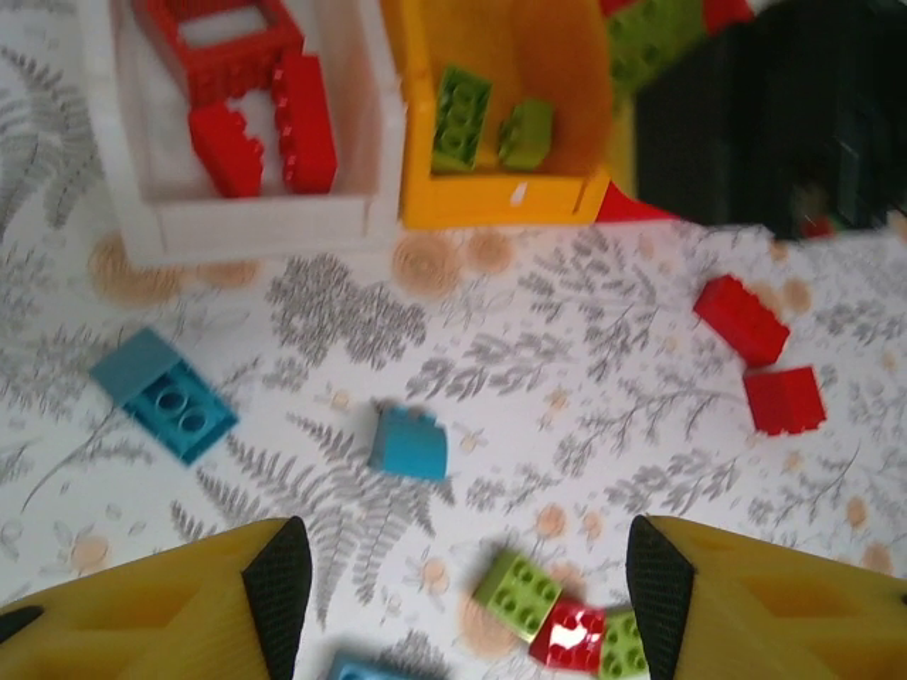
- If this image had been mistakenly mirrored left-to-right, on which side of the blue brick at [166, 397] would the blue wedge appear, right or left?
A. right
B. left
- B
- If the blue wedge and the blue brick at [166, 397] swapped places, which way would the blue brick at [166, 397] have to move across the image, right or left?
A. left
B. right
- B
